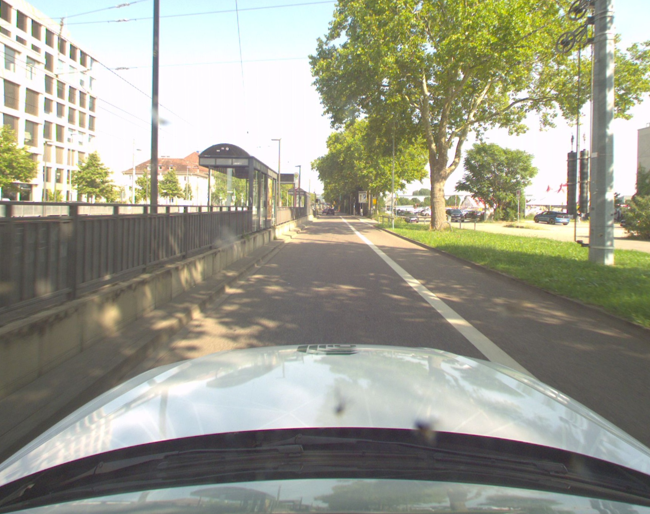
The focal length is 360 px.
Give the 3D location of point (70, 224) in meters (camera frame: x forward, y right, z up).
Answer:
(18.29, -12.97, 1.64)

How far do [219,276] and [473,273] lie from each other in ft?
17.9

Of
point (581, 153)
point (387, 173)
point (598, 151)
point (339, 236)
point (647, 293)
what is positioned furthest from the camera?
point (387, 173)

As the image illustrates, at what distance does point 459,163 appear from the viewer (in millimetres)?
21932

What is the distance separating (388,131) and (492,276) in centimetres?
2165

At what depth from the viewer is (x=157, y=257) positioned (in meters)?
5.35

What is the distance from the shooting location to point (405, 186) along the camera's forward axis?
158 ft

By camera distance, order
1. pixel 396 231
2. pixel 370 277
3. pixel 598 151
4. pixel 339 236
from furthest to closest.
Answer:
pixel 396 231 → pixel 339 236 → pixel 598 151 → pixel 370 277

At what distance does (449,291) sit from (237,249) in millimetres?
5437

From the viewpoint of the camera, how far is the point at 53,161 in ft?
194

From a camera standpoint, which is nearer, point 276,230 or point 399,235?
point 276,230

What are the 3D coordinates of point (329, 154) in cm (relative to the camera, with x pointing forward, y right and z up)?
(5880, 71, 1680)

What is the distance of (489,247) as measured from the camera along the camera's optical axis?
10557 millimetres

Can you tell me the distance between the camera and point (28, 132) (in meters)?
41.6

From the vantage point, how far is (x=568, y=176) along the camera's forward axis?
31.1 feet

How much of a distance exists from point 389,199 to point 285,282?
115 ft

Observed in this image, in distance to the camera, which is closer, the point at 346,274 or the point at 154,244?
the point at 154,244

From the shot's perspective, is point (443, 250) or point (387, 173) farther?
point (387, 173)

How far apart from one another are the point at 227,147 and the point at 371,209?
4646 cm

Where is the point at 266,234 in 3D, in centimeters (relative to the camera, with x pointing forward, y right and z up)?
(1410, -227, 87)

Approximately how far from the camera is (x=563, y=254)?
10335 millimetres

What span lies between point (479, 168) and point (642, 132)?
33.1m

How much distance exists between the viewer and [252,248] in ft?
37.5
